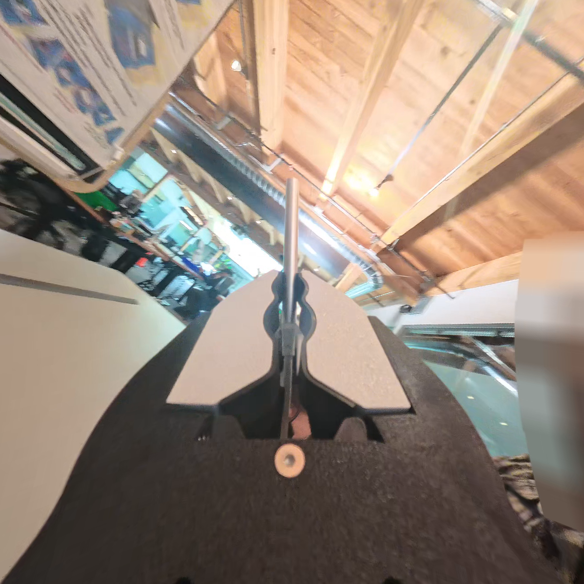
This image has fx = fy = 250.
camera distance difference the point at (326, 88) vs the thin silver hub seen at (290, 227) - 2745 mm
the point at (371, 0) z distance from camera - 1980 mm
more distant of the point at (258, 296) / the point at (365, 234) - the point at (365, 234)
